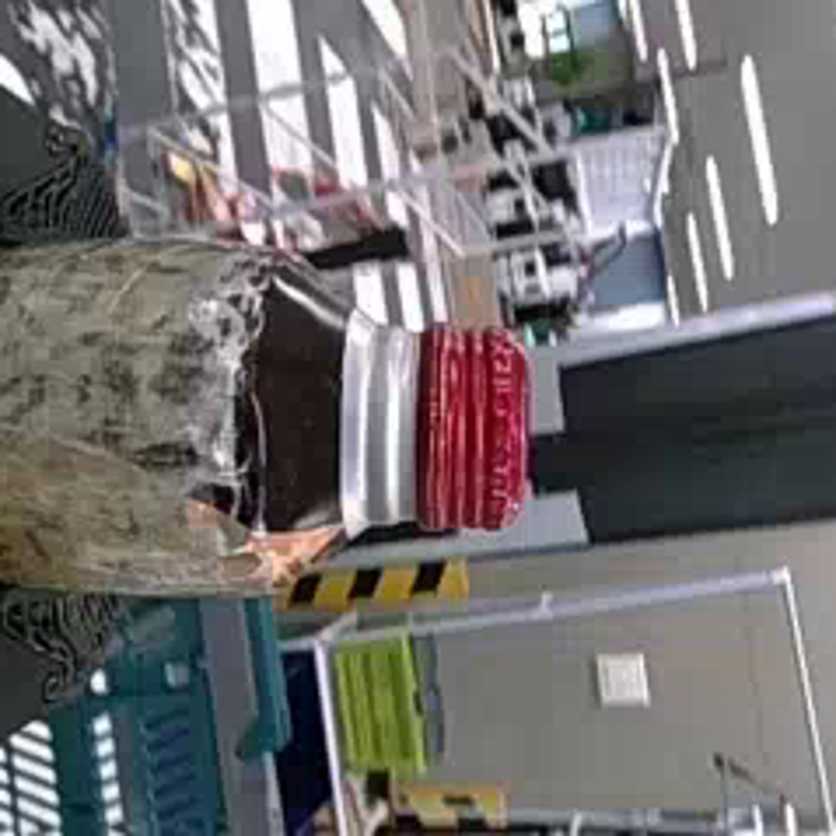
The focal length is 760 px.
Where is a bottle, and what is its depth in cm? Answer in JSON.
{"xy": [96, 414], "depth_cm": 11.8}
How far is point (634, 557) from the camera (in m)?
2.010
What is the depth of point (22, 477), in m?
0.122
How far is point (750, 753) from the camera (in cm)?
191.7
